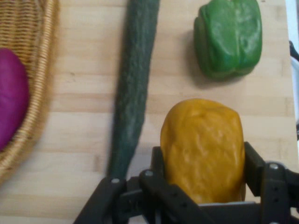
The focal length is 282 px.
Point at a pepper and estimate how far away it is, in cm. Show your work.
Position in the image: (229, 36)
Edges: (193, 40), (261, 40)
Size in the image = 261 - 193 = 68 px
Physical size: about 7.3 cm
Depth = focal length * physical size / size in the image = 282 * 7.3 / 68 = 30.3 cm
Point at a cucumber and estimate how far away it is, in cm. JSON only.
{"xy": [133, 93], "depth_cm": 33.0}
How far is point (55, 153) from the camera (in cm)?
34.2
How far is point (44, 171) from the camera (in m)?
0.337
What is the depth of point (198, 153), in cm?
15.9
